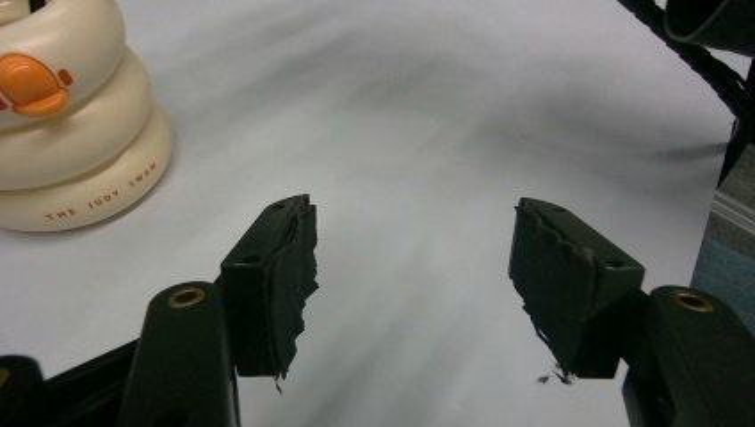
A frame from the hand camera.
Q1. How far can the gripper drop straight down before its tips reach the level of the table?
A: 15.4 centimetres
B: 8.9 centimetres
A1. B: 8.9 centimetres

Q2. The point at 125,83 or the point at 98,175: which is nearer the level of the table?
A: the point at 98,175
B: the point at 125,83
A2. A: the point at 98,175

